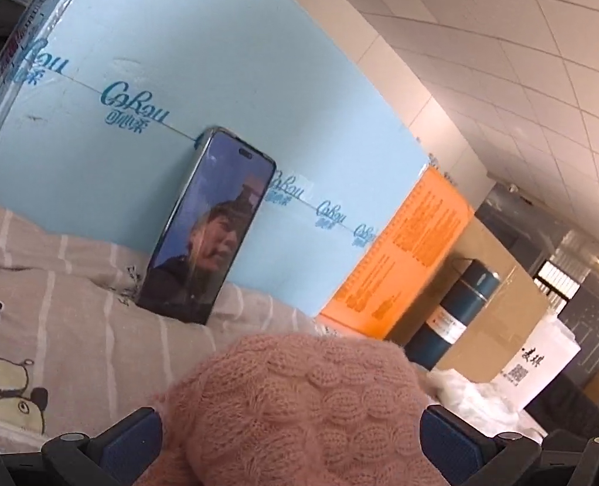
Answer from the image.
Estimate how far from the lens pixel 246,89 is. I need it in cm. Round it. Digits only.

33

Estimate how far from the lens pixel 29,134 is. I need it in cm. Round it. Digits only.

24

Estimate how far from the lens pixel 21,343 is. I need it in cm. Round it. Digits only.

20

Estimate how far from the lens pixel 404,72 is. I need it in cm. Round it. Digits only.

479

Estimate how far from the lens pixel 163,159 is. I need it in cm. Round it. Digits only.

32

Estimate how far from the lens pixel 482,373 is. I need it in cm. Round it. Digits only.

93

